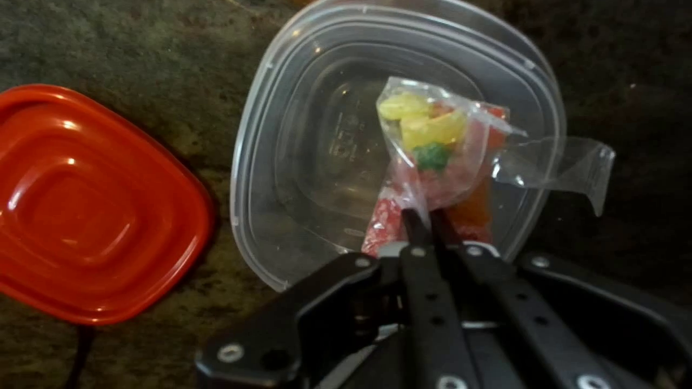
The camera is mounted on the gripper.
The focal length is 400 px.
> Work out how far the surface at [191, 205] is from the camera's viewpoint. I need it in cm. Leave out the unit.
27.4
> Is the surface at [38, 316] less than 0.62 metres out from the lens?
yes
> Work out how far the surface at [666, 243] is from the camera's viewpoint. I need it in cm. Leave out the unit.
32.7
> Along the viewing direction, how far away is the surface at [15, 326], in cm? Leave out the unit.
31.8
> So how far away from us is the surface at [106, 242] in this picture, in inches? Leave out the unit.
11.1
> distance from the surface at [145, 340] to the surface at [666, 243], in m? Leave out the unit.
0.438
